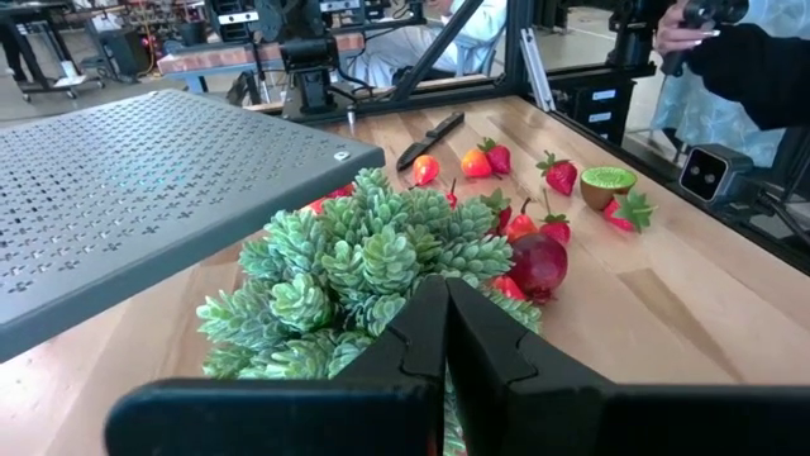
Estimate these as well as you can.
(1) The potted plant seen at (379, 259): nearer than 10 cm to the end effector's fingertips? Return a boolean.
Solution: true
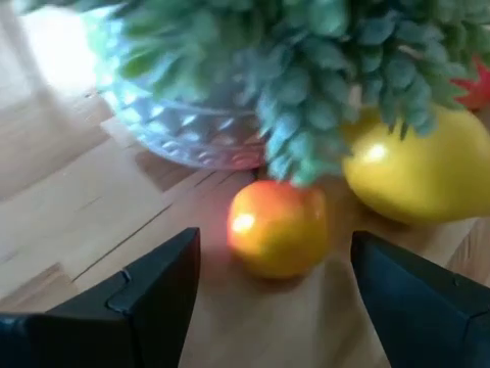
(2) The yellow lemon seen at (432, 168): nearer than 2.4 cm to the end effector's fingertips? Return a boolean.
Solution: false
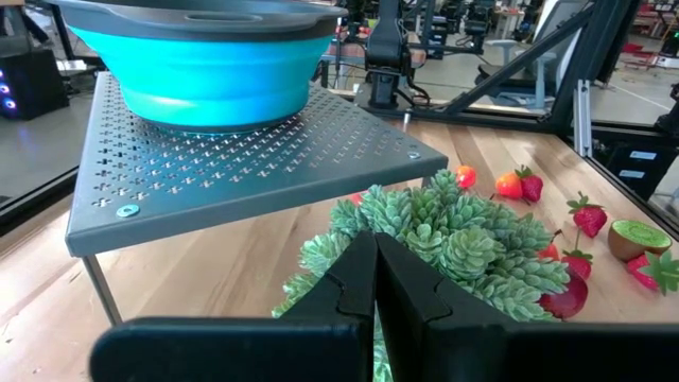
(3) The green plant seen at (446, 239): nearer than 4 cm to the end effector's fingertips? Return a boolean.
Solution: false
